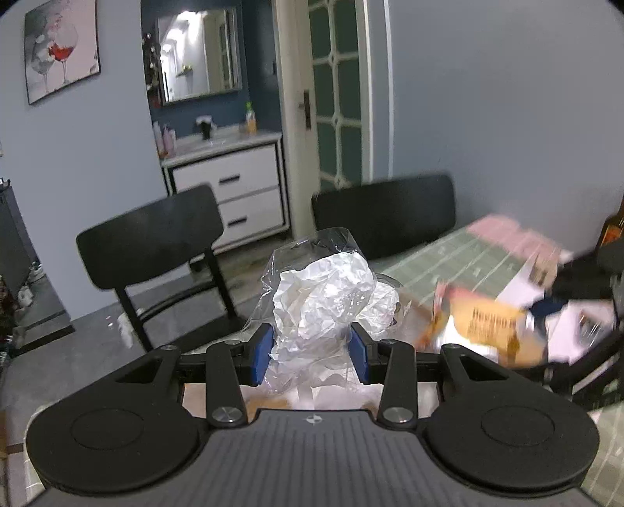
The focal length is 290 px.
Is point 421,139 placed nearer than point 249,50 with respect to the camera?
Yes

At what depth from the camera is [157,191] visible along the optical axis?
1438mm

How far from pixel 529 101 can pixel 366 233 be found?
0.605 m

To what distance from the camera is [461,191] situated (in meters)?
0.877

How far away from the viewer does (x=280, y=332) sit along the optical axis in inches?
4.93

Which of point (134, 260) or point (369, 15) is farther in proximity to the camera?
point (369, 15)

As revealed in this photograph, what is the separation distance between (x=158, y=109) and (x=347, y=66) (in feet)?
4.275

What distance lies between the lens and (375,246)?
26.44 inches

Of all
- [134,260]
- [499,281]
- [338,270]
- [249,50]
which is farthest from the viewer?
[249,50]

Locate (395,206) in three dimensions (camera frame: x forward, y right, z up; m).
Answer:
(0.674, 0.196, 0.129)

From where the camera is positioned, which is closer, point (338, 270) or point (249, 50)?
point (338, 270)

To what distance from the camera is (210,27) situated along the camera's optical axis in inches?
59.99

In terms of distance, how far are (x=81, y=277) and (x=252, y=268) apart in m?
1.157

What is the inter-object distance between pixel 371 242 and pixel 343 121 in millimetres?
1017

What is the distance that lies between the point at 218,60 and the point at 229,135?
61.0cm

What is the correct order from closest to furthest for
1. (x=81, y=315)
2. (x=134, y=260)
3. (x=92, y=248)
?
(x=92, y=248), (x=134, y=260), (x=81, y=315)

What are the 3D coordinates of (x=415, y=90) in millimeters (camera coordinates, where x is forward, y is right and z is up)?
(861, 360, 602)

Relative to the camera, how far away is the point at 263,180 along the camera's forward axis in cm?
185.5

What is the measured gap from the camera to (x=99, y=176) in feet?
3.939

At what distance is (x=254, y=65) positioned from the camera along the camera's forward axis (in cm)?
172.9

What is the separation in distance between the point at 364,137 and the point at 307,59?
754 mm

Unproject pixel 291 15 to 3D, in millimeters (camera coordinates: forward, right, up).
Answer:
(1258, -136, 1446)

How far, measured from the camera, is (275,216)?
204.0cm
